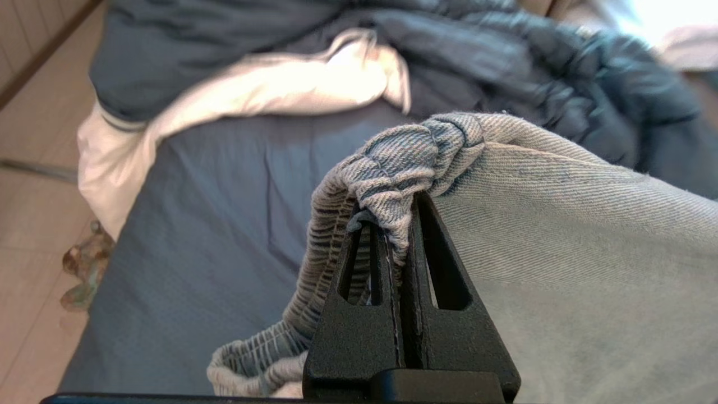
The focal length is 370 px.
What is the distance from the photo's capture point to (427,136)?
0.13m

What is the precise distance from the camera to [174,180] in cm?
52.4

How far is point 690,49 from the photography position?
1.34m

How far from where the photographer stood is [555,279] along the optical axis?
0.616 feet

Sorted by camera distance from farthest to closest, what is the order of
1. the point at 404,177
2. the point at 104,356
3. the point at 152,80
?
the point at 152,80 > the point at 104,356 > the point at 404,177

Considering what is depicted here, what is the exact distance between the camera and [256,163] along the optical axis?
0.57 m

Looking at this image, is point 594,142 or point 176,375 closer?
point 176,375

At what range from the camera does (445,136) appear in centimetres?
13.5

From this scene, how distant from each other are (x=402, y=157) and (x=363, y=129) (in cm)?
58.3

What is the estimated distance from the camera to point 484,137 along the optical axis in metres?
0.14

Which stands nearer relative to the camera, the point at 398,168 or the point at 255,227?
the point at 398,168

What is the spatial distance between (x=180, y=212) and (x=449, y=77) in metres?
0.59

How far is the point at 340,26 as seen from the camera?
0.70 metres

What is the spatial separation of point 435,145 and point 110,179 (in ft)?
2.17

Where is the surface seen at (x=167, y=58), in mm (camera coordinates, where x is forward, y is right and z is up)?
(578, -306, 234)

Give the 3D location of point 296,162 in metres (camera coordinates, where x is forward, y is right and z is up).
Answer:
(0.601, -0.104, 0.071)

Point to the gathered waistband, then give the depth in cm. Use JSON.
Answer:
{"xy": [393, 162], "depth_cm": 12.1}

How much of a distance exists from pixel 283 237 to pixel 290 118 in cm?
23.3
